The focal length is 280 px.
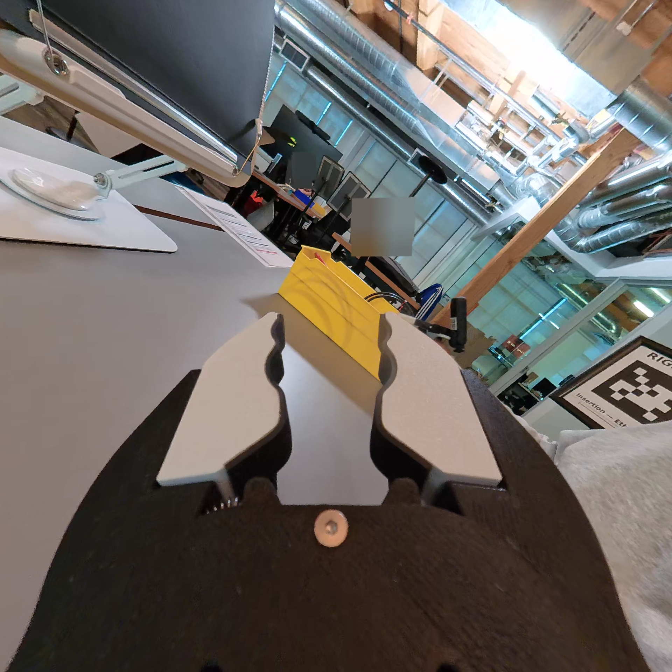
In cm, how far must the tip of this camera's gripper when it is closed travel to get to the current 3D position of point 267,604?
11.4

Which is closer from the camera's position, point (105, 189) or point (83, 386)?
point (83, 386)

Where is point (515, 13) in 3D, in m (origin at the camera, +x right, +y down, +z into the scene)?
(1.214, -2.178, 1.904)

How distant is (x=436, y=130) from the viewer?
15.345ft

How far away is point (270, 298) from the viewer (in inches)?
19.81

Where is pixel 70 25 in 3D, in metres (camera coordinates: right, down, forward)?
(-0.170, -0.199, 0.181)

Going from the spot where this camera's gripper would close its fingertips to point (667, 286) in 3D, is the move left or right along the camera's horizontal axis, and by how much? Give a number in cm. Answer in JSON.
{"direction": "right", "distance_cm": 321.4}

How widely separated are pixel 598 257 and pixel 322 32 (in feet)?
17.22

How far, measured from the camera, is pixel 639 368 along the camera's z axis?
2.567 ft

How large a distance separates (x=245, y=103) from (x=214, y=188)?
4.54 metres

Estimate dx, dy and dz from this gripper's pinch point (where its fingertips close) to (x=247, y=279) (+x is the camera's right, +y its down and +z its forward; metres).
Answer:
(-0.155, -0.092, 0.358)

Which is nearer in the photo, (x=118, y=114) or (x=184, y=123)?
(x=118, y=114)

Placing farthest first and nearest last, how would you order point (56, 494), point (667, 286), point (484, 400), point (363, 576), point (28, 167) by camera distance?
1. point (667, 286)
2. point (28, 167)
3. point (56, 494)
4. point (484, 400)
5. point (363, 576)

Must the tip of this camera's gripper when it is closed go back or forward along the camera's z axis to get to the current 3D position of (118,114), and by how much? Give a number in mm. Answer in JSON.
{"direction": "forward", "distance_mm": 70}

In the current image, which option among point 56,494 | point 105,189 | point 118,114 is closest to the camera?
point 56,494

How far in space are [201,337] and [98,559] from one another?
0.27 metres

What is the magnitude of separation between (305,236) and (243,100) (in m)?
3.56

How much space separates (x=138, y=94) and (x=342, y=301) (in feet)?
1.17

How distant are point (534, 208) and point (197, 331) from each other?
15.526 feet

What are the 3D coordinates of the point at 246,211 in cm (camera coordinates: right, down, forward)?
(-115.1, -159.6, 362.8)

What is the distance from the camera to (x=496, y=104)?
11.877ft

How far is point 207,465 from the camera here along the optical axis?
64mm

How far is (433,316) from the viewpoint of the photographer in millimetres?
3327

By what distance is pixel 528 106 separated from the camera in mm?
3453

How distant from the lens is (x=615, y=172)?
8.941 ft

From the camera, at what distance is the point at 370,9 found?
13.654 ft

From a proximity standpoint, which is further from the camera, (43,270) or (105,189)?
(105,189)
